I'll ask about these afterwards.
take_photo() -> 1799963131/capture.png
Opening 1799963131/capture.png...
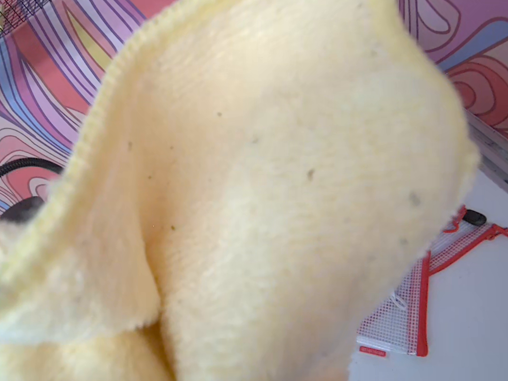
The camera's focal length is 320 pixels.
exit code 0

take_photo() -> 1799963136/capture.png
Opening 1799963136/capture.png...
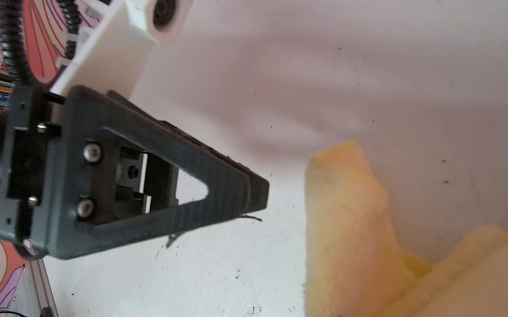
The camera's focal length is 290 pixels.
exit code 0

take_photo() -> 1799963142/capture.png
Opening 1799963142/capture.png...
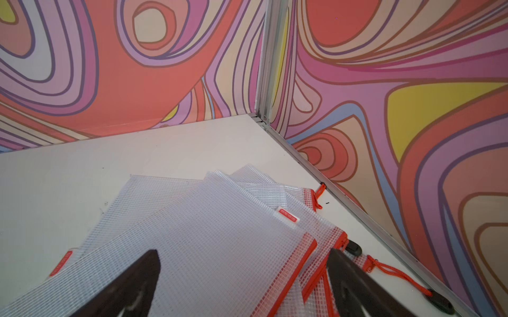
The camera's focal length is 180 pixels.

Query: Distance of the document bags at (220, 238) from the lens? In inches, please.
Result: 8.5 inches.
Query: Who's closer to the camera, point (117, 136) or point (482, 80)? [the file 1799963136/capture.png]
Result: Point (117, 136).
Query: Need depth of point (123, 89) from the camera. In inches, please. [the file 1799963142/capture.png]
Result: 14.6 inches.
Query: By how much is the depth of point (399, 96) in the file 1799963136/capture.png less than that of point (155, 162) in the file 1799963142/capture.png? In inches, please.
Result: 4.3 inches.
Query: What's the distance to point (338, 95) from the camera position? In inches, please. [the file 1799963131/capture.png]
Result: 3.1 inches.
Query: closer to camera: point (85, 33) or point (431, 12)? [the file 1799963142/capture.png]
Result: Point (431, 12).
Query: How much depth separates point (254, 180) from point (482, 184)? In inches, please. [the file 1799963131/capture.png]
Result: 16.0 inches.
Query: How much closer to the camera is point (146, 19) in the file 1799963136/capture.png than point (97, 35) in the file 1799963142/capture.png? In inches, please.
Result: 6.6 inches.
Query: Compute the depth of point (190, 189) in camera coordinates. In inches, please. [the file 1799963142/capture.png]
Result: 10.7 inches.
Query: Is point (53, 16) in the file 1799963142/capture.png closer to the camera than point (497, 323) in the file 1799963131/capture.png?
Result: Yes.
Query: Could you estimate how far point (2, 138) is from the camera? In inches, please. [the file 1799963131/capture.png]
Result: 21.8 inches.
